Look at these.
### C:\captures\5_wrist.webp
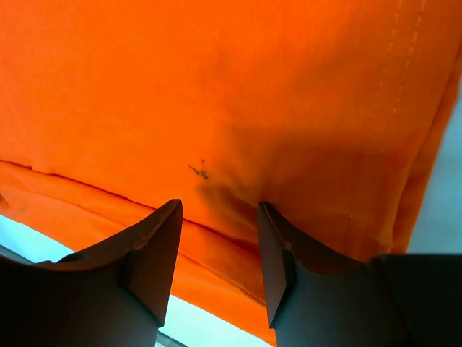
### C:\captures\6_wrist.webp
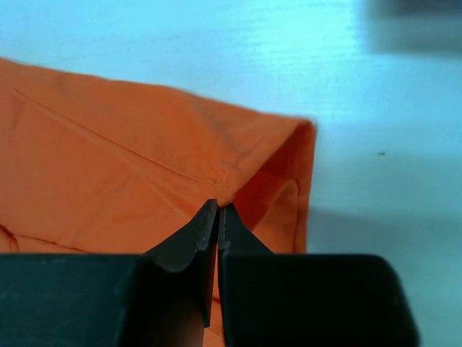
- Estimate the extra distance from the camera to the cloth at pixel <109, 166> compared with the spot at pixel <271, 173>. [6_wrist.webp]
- About 8.0 cm
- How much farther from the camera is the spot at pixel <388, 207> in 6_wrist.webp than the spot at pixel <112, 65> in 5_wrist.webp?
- 3.1 cm
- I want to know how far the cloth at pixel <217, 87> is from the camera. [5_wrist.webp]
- About 12.3 cm
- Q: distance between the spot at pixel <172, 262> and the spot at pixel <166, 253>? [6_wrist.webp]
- About 0.9 cm
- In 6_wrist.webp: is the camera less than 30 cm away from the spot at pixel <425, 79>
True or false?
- True
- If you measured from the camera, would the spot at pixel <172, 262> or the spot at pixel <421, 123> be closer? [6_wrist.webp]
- The spot at pixel <172, 262>
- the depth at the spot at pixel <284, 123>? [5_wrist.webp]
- About 11.7 cm
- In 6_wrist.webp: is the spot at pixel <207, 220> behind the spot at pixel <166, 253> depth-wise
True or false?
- True
